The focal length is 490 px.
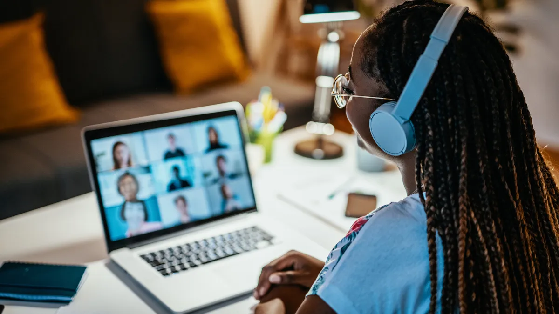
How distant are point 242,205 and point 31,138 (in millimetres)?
1268

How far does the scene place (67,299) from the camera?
829mm

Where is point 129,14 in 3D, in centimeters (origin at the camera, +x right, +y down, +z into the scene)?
(-75, -71, 248)

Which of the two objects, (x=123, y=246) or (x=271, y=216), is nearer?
(x=123, y=246)

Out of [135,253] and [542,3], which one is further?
[542,3]

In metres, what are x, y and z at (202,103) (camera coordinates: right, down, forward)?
(-0.37, -0.26, 2.42)

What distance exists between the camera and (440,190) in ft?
2.03

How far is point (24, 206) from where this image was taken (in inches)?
67.6

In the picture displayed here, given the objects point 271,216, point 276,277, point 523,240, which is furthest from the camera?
point 271,216

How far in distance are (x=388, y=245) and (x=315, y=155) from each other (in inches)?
37.3

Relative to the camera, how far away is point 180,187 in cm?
106

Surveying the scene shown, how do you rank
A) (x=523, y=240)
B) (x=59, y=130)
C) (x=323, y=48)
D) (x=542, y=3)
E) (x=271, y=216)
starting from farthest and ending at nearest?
(x=542, y=3) > (x=59, y=130) > (x=323, y=48) > (x=271, y=216) > (x=523, y=240)

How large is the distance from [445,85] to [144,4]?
2.23m

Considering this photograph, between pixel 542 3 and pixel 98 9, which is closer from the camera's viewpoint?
pixel 98 9

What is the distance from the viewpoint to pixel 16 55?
2.01m

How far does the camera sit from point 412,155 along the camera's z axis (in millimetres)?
738

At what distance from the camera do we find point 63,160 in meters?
1.83

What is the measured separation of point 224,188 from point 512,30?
2.59m

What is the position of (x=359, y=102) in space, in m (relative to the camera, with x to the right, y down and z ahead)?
(0.12, -0.08, 0.74)

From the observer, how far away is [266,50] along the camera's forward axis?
3.51 m

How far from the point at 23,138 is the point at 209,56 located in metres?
1.02

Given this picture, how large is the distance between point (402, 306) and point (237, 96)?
2.02 m

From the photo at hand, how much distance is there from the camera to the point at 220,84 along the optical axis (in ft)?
8.93
